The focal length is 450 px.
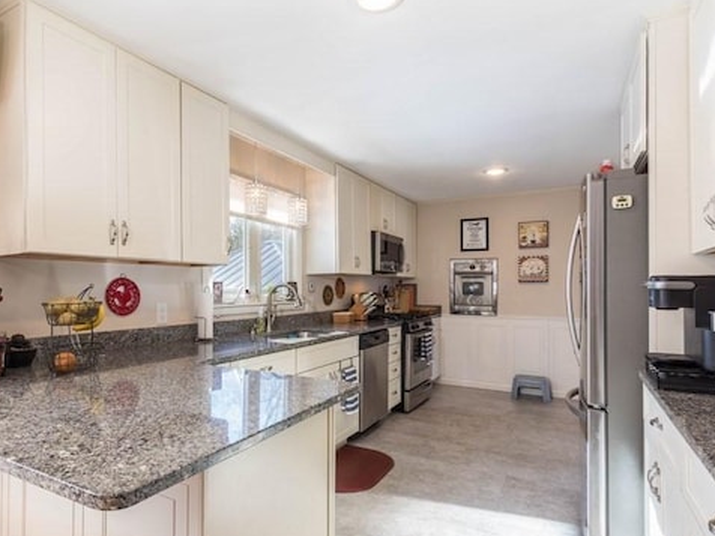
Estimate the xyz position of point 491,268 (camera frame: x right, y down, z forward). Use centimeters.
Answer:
(159, 1, 557)

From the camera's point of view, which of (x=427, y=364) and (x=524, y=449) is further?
(x=427, y=364)

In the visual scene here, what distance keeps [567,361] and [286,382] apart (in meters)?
4.55

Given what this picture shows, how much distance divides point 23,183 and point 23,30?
573mm

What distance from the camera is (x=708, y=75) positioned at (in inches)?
64.9

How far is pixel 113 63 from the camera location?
191cm

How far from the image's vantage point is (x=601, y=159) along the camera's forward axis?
405 centimetres

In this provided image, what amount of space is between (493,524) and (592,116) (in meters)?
2.50

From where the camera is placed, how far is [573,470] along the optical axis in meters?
3.09

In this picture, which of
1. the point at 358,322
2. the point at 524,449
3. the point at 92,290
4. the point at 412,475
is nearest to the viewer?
the point at 92,290

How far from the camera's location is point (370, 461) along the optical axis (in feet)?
10.2

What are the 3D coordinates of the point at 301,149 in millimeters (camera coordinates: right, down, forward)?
(-445, -907, 3409)

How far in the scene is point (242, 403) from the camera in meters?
1.14

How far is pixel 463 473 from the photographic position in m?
2.95

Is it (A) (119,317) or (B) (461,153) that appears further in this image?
(B) (461,153)

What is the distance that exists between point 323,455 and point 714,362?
1.28m

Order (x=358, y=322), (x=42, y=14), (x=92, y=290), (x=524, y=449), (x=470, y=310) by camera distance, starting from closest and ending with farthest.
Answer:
(x=42, y=14) → (x=92, y=290) → (x=524, y=449) → (x=358, y=322) → (x=470, y=310)

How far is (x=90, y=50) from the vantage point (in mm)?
1808

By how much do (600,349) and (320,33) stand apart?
1.84 m

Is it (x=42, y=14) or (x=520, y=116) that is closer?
(x=42, y=14)

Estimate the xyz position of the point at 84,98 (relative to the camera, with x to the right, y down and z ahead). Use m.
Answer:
(-1.15, -0.71, 1.78)

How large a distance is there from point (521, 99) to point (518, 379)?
337 cm

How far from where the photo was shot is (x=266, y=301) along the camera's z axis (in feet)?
11.5
